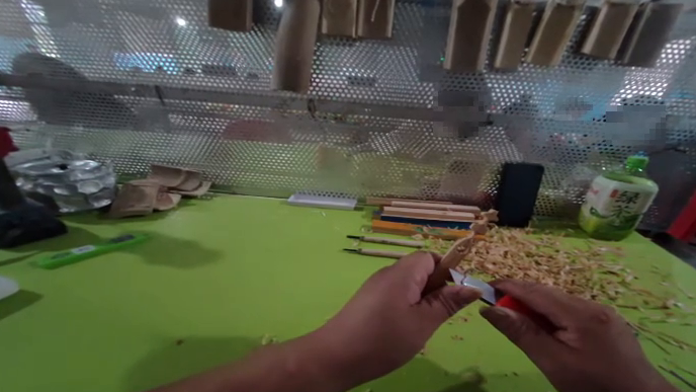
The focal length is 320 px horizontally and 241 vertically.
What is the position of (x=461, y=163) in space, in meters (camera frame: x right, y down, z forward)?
(0.245, -0.093, 0.672)

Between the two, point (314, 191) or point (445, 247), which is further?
point (314, 191)

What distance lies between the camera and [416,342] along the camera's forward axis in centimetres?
20.6

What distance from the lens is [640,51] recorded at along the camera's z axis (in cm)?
50.1

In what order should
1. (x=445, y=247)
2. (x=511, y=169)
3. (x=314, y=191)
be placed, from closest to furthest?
(x=445, y=247), (x=511, y=169), (x=314, y=191)

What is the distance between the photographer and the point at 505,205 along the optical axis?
64.2 centimetres

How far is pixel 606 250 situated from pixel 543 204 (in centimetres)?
22.3

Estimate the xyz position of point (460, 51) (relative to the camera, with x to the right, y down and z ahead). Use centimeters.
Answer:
(19.0, -32.1, 53.3)

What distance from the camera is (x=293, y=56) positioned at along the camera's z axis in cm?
54.0

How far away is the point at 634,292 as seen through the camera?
41.8 centimetres

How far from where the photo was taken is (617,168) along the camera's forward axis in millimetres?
601

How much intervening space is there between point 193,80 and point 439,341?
944.8cm

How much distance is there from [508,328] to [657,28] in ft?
2.228

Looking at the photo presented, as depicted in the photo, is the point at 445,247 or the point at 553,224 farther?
the point at 553,224

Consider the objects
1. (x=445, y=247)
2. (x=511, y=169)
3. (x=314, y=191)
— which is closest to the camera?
(x=445, y=247)

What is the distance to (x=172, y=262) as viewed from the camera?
1.562ft

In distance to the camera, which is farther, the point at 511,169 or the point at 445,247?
the point at 511,169

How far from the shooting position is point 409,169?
0.858 metres

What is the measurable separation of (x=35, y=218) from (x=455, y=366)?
64.1 centimetres

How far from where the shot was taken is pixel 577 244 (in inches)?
22.30

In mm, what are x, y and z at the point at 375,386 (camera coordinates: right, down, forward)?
(25, 223, 276)

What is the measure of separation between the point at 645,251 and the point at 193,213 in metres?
0.873

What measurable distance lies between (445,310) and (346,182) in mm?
667
